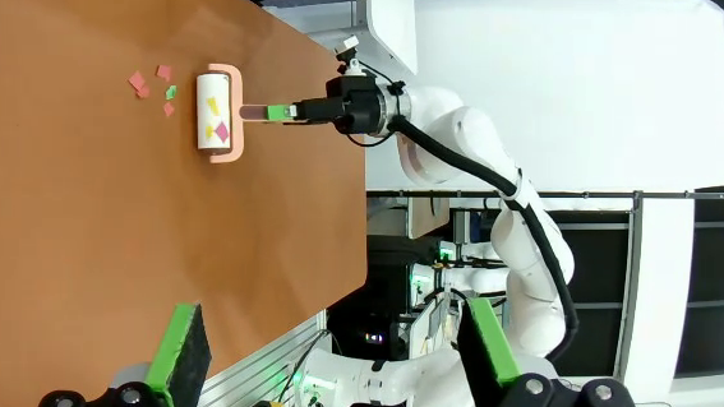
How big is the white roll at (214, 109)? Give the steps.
Actual size ≈ 10.1 cm
Edges: (214, 73), (214, 149)
Size in pixels = 149 - 73 = 76 px
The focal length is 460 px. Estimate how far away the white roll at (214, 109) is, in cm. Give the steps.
Depth = focal length × actual size / size in pixels = 460 × 10.1 / 76 = 61.1 cm
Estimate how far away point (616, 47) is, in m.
1.85
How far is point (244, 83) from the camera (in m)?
0.71
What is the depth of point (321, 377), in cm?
102.4
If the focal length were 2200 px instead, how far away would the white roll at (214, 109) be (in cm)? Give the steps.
Depth = focal length × actual size / size in pixels = 2200 × 10.1 / 76 = 292.4 cm
